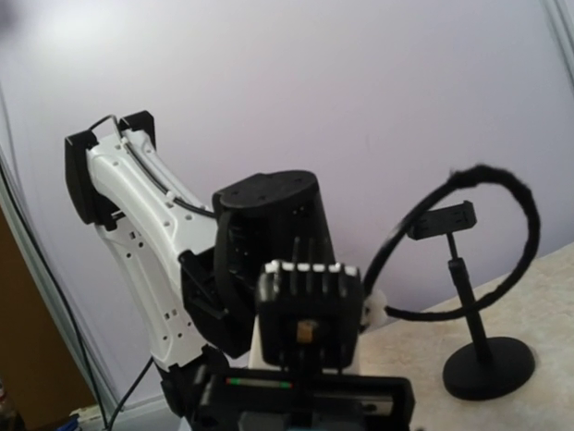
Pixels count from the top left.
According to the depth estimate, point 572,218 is 32 inches from the camera.
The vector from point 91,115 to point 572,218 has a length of 35 inches.
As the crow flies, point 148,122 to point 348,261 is 18 inches.
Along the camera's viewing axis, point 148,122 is 18 inches out.
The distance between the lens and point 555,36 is 30 inches.
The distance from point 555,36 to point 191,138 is 27 inches.
